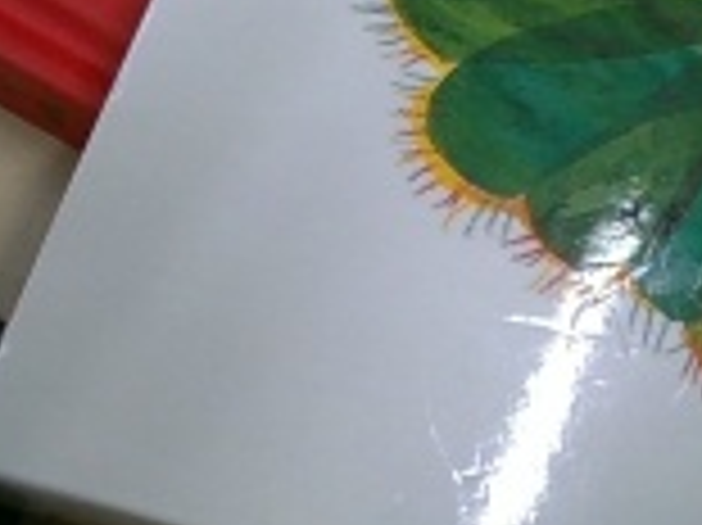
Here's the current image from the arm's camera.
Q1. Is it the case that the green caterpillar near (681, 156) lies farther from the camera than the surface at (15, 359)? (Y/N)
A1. Y

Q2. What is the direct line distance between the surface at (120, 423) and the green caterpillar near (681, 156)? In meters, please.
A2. About 0.063 m, straight-line.

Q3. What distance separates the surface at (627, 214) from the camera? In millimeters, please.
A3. It's roughly 97 mm from the lens.

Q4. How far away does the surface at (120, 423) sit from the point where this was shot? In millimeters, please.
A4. The camera is 75 mm from the surface at (120, 423).

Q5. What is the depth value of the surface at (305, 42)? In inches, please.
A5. Depth: 3.7 in.

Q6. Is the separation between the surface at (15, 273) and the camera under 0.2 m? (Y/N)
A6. Y

